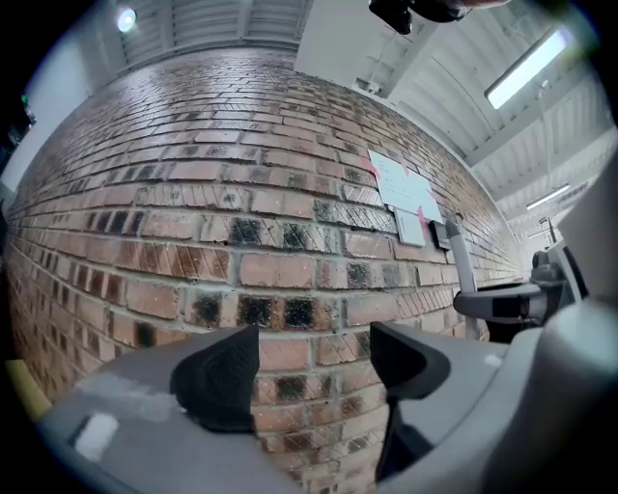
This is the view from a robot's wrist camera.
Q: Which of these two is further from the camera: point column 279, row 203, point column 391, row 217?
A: Point column 391, row 217
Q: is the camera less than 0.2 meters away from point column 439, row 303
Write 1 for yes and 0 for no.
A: 0
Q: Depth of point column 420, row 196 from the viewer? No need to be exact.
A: Roughly 0.40 meters
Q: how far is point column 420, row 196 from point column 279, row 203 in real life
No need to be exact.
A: Roughly 0.45 meters
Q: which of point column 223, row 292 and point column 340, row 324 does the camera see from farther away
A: Point column 340, row 324
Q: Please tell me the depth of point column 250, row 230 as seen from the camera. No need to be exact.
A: Roughly 0.22 meters
